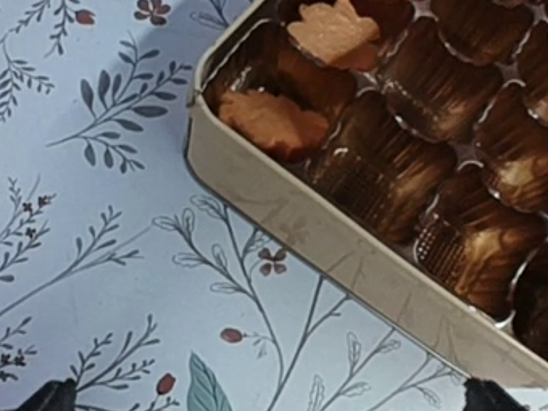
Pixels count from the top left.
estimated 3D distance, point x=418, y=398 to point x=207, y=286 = 0.096 metres.
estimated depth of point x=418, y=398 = 0.210 metres.
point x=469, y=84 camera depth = 0.202 metres.
